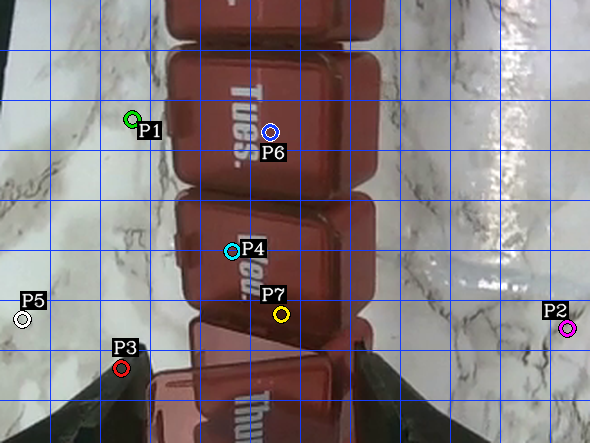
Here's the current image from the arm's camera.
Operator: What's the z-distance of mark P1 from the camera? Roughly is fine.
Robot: approx. 296 millimetres
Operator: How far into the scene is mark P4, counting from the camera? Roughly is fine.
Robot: approx. 143 millimetres
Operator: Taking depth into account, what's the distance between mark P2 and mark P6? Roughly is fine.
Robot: approx. 171 millimetres
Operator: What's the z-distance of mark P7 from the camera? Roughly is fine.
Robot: approx. 142 millimetres
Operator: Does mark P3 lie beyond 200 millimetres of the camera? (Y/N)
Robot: N
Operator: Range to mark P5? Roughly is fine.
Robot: approx. 293 millimetres
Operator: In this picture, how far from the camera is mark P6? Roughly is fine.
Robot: approx. 132 millimetres
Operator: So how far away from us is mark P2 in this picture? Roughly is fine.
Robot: approx. 257 millimetres
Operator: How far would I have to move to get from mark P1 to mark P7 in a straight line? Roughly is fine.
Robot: approx. 178 millimetres
